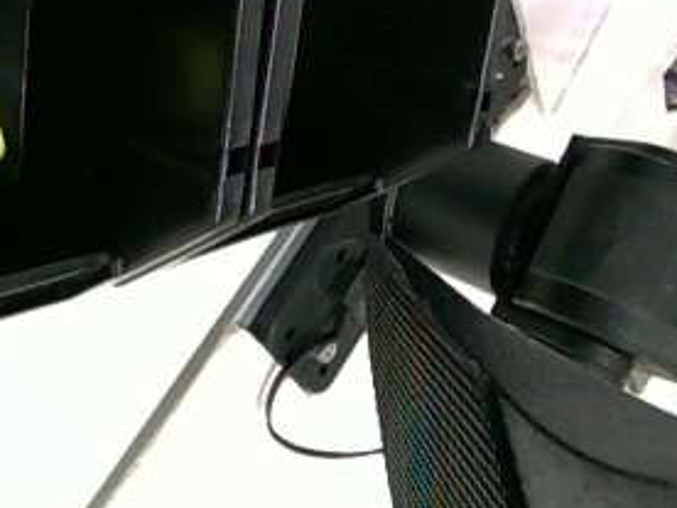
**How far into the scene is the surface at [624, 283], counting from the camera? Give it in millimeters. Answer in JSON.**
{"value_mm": 349}

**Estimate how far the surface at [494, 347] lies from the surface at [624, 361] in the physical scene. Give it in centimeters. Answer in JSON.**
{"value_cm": 26.8}

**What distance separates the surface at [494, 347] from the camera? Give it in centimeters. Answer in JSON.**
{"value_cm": 10.4}

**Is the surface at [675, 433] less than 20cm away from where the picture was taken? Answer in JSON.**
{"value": true}

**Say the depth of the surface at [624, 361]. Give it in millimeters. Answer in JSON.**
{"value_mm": 357}

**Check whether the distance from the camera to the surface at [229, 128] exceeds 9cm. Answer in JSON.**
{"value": true}

